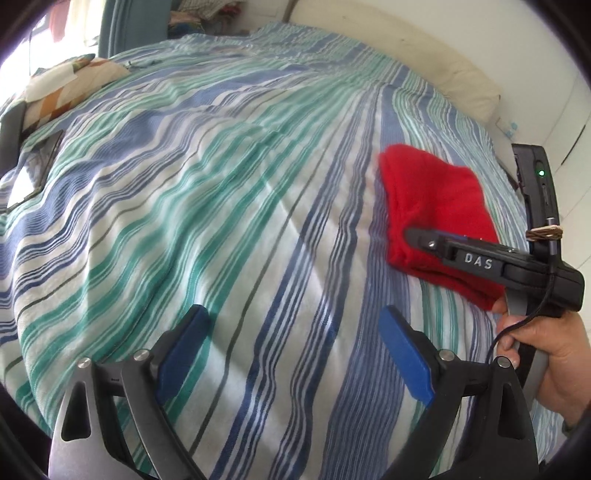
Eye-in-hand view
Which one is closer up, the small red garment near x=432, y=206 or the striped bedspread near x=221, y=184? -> The striped bedspread is the nearer one.
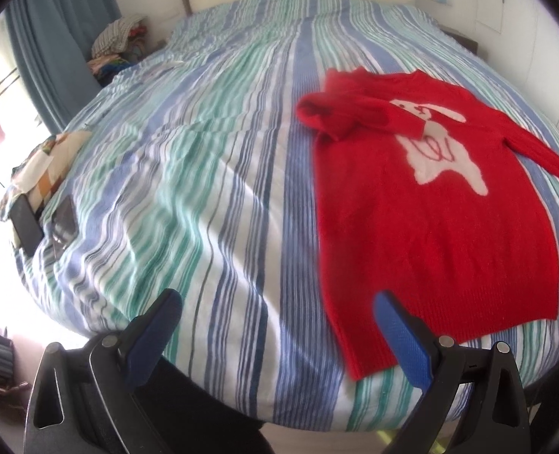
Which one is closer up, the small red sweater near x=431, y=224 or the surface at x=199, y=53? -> The small red sweater near x=431, y=224 is the nearer one.
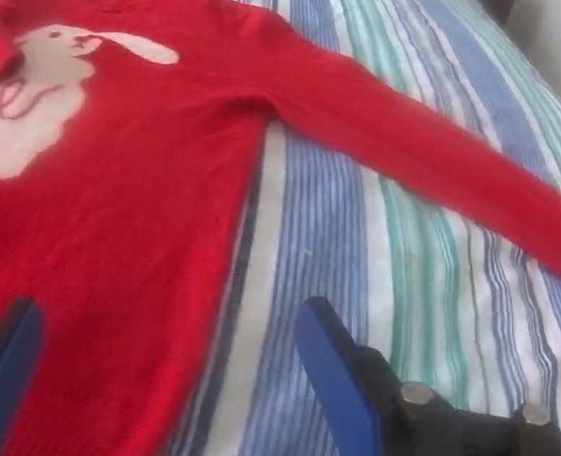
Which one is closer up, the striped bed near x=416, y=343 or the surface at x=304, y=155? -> The striped bed near x=416, y=343 is the nearer one.
